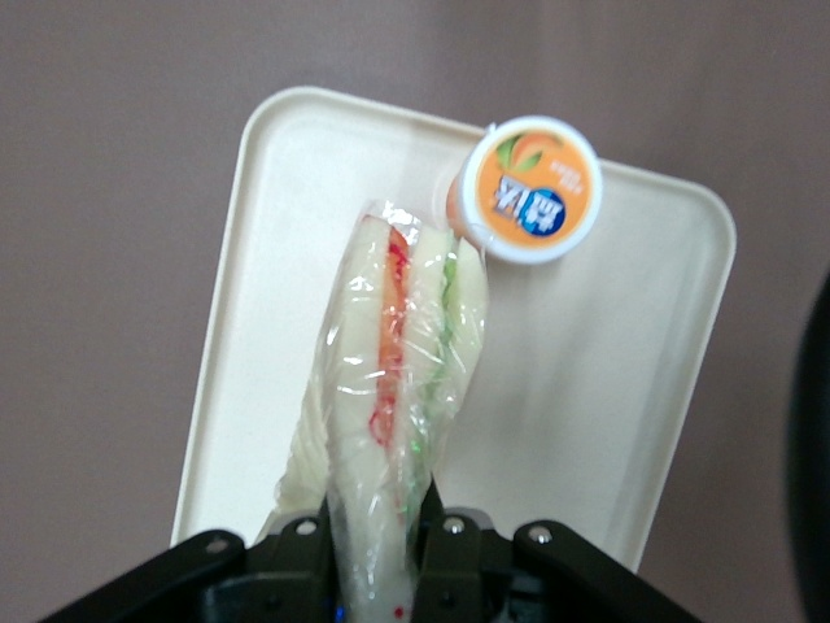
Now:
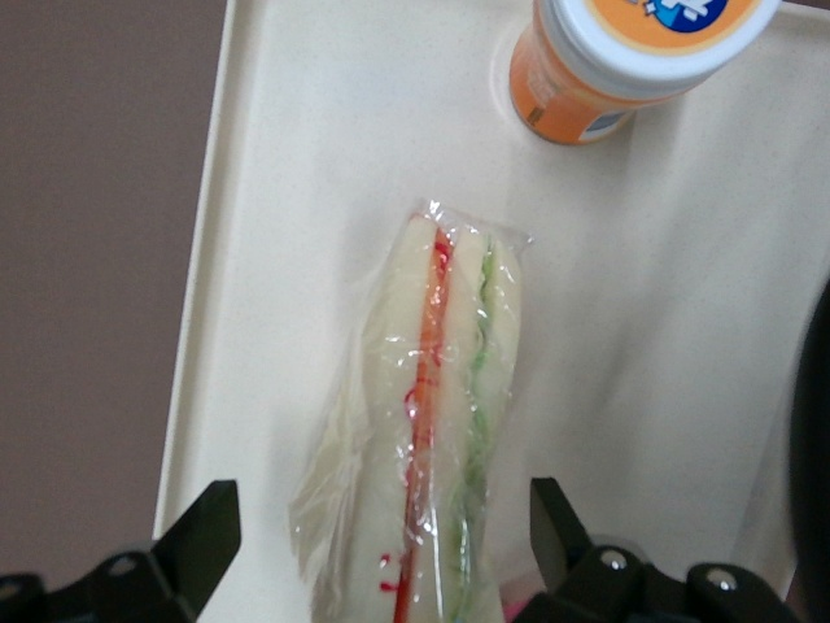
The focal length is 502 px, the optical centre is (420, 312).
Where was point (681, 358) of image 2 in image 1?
[566, 406]
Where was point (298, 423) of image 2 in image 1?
[286, 453]
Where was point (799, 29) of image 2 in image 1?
[646, 181]
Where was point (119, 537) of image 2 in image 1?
[141, 541]
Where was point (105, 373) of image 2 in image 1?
[133, 414]
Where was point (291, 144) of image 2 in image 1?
[284, 247]
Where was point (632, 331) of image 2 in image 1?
[532, 386]
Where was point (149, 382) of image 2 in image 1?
[169, 421]
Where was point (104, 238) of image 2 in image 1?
[135, 312]
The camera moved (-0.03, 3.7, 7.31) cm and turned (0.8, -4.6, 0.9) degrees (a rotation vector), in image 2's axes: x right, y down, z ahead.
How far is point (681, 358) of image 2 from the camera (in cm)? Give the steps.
In image 1: (566, 406)
Lens distortion: small
Corrected for the turn = (566, 406) rotated by (-0.8, 4.6, -0.9) degrees = (613, 413)
Parallax in x = 613 - 681 = -68 px
Pixels from centre = 613 - 420 = 193 px
Depth = (focal length * move right - pixels from centre * move ahead) / parallax = (502 * (-0.03) - 193 * 7.31) / (-68) = (-15.06 - 1410.83) / (-68) = -1425.89 / (-68) = 21.0 cm
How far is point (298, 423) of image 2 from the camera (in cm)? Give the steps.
In image 1: (286, 453)
Lens distortion: small
Corrected for the turn = (286, 453) rotated by (-0.8, 4.6, -0.9) degrees = (330, 460)
Parallax in y = 460 - 423 = 37 px
Pixels from centre = 460 - 312 = 148 px
Depth = (focal length * move down - pixels from centre * move ahead) / parallax = (502 * 3.7 - 148 * 7.31) / 37 = (1857.4 - 1081.88) / 37 = 775.52 / 37 = 21.0 cm
